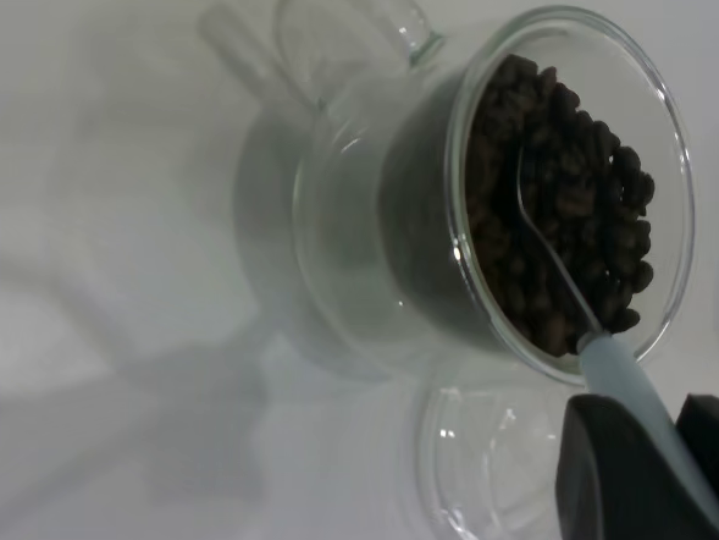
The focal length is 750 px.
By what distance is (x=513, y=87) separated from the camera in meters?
0.187

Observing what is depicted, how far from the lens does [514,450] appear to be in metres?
0.277

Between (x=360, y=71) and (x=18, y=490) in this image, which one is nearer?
(x=18, y=490)

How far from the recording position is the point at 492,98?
0.184 metres

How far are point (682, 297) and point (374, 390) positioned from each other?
0.566 feet

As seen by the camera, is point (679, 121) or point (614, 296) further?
point (679, 121)

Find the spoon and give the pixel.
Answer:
[626,369]

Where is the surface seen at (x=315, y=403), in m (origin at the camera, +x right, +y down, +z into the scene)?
(-0.014, 0.042, 0.231)

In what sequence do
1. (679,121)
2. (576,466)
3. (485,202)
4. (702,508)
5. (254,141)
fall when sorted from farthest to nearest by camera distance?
(679,121) → (254,141) → (485,202) → (576,466) → (702,508)

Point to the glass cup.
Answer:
(375, 248)

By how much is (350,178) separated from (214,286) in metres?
0.058

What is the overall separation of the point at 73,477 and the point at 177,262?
0.062 m

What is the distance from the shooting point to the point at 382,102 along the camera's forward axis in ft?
0.825

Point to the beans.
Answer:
[564, 211]

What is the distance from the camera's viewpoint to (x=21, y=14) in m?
0.189

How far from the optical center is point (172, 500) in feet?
0.669

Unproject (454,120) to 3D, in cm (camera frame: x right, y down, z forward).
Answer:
(2.2, -3.5, 17.5)

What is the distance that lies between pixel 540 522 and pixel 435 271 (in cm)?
14.0

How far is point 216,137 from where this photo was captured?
0.218 meters

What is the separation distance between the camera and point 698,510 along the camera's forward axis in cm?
9.4
